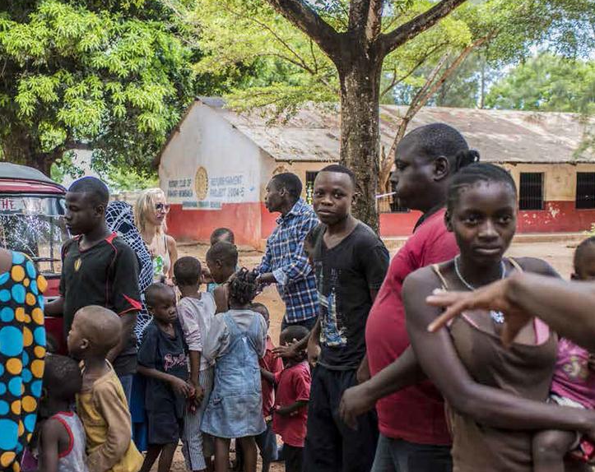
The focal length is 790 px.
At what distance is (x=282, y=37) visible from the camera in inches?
668

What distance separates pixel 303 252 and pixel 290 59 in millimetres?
13064

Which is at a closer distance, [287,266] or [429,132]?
[429,132]

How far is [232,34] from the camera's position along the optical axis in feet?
54.4

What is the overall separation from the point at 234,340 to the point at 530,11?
1602 cm

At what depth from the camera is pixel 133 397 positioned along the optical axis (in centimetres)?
471

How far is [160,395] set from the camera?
184 inches

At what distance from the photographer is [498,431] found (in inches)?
79.7

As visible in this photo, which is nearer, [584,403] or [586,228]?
[584,403]

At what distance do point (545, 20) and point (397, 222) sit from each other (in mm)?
8176

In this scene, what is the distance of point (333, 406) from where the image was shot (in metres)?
3.63

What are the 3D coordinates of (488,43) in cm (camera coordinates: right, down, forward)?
(438, -444, 1863)

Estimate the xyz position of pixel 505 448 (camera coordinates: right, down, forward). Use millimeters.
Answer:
(525, 538, 2013)

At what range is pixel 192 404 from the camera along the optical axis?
4.74m

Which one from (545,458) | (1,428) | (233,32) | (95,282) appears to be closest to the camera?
(545,458)

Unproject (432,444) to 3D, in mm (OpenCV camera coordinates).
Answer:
(439, 681, 2585)

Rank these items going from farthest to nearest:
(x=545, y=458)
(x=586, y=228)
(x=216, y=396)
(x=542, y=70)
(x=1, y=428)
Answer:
(x=542, y=70) > (x=586, y=228) > (x=216, y=396) > (x=1, y=428) > (x=545, y=458)

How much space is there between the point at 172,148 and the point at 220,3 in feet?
42.0

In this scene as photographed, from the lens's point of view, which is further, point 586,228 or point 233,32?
point 586,228

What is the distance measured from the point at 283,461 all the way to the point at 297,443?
991 mm

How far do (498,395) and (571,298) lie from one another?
652 mm

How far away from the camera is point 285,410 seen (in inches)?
187

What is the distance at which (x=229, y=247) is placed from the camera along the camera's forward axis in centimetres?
522
